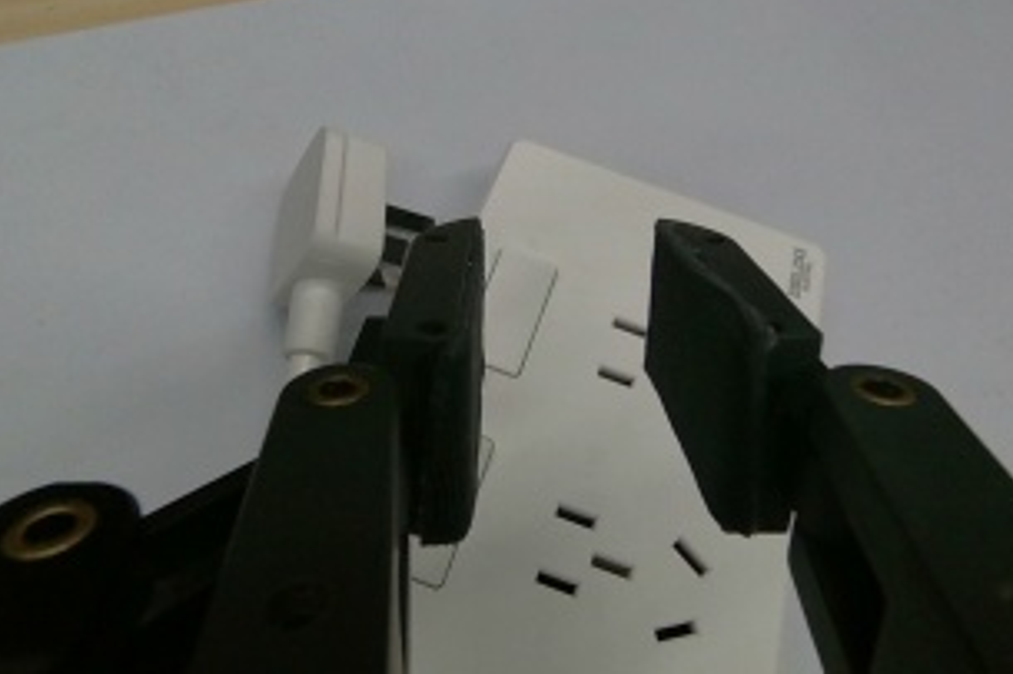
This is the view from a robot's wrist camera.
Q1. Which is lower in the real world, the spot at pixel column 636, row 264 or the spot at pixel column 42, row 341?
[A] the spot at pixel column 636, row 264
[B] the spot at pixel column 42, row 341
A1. B

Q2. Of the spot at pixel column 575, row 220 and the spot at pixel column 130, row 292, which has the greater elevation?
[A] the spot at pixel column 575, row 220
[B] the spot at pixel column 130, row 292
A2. A

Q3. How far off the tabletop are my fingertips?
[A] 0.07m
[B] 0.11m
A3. A

